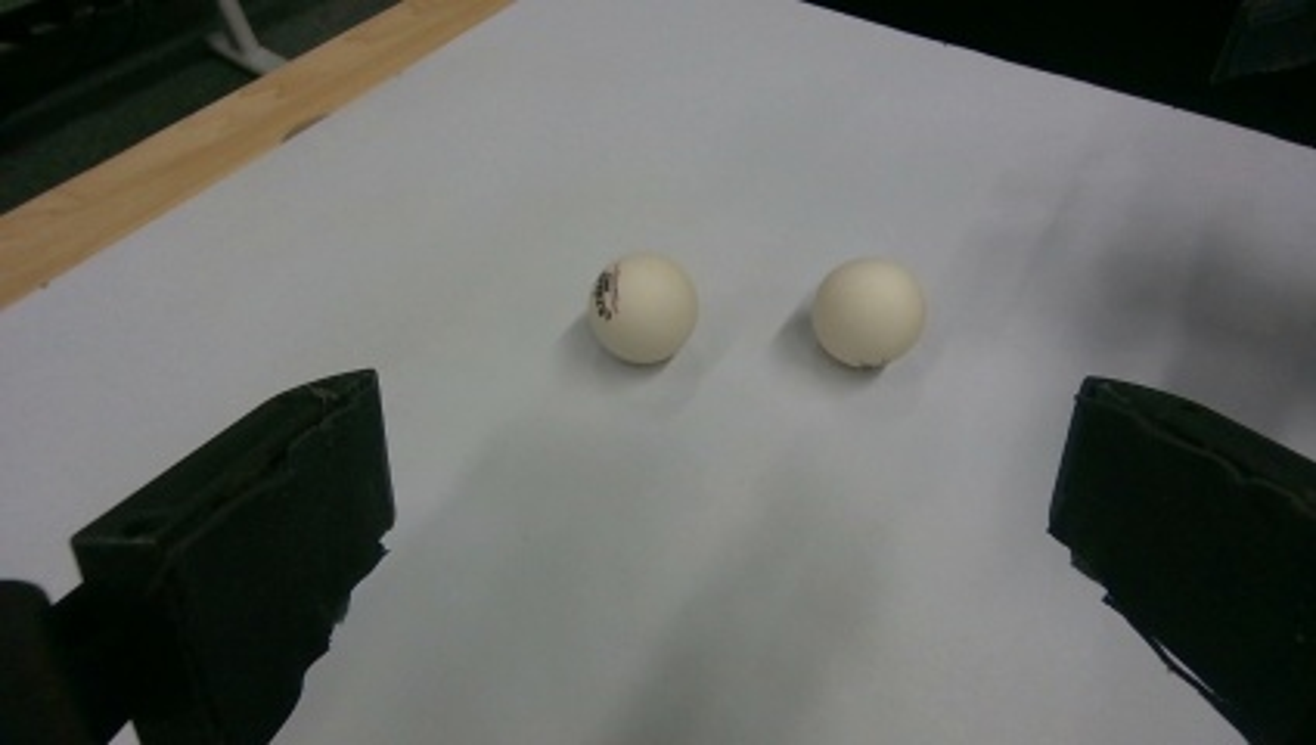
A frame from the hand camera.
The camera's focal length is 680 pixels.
Query: Does the thing located at (644, 308) fit in 0.02 m of space side to side? Format: JSON
Result: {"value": false}
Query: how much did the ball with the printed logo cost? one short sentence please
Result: i can't tell the price from a photo.
Query: Ignore everything else; how wide is the thing located at (867, 315) in meters? Format: JSON
Result: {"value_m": 0.038}
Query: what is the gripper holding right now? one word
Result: nothing
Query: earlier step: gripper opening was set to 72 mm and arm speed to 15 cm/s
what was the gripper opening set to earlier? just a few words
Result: it was 72 mm
Query: The wooden strip located at (187, 153) and the thing located at (867, 315): which one is nearer to the camera? Format: JSON
Result: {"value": "thing located at (867, 315)"}
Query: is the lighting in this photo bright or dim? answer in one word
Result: dim
